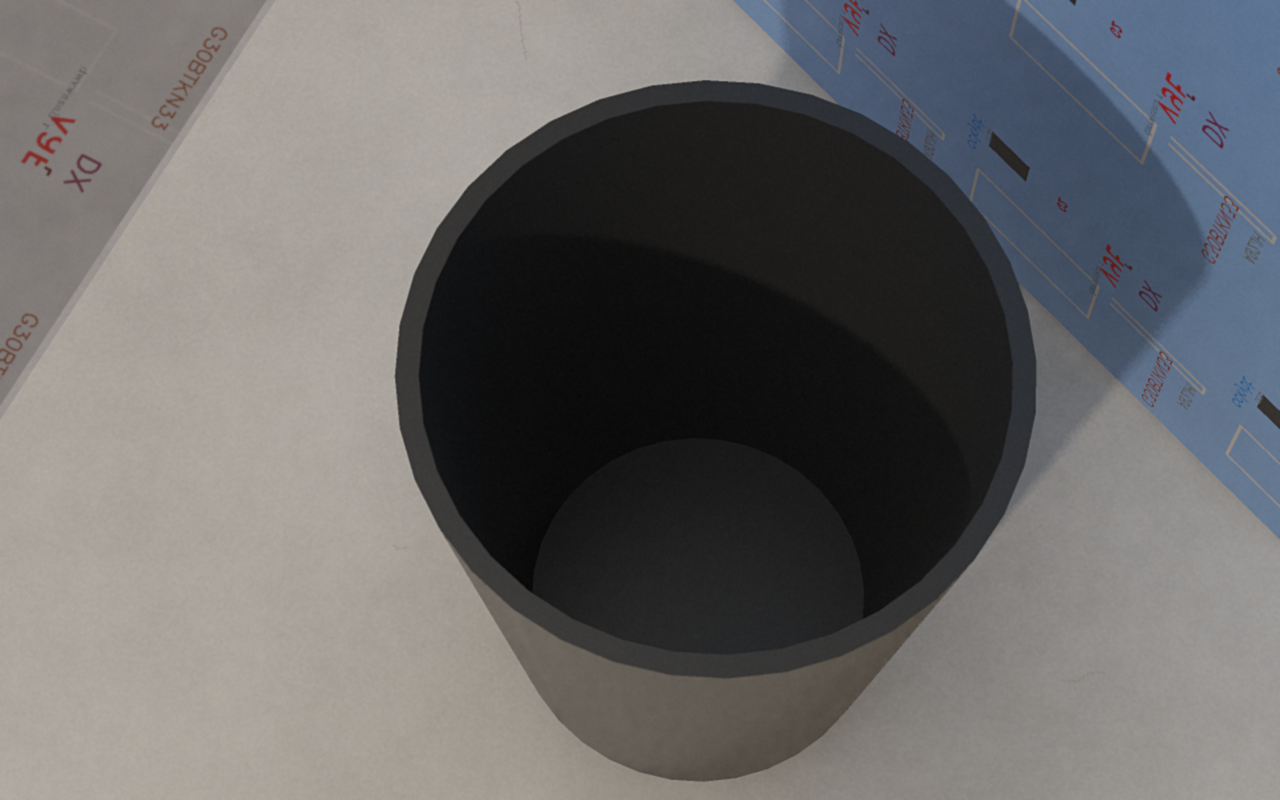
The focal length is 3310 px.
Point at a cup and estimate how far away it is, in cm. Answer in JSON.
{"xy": [713, 411], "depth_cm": 50.2}
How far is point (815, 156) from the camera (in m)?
0.434
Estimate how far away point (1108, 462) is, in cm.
51.4
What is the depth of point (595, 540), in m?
0.504
